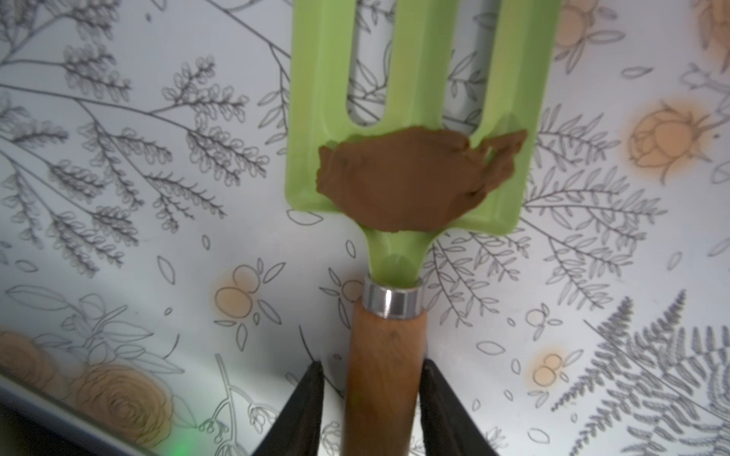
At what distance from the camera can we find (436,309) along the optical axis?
9.0 cm

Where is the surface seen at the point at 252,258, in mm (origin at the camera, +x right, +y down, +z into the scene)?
(-39, 10, 85)

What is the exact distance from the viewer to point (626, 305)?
0.090m

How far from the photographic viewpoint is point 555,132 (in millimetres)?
77

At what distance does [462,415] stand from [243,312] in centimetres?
7.5

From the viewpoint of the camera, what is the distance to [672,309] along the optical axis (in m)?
0.090

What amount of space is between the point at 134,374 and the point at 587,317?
16.7 cm

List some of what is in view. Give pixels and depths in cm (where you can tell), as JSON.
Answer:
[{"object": "trowel", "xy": [415, 78], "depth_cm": 6.9}, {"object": "brown soil", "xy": [403, 182]}]

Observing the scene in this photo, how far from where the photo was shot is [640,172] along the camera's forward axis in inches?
3.15

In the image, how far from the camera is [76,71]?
0.240 ft

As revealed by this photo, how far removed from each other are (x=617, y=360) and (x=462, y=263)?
0.232ft

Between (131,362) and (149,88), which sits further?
(131,362)

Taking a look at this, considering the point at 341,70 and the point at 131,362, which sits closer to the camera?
the point at 341,70

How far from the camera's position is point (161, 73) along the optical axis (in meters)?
0.073

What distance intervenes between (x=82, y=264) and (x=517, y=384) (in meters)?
0.159

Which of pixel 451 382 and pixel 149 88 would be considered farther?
pixel 451 382

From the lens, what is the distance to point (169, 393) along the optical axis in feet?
0.320

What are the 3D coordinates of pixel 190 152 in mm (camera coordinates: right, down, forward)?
(-54, -21, 78)
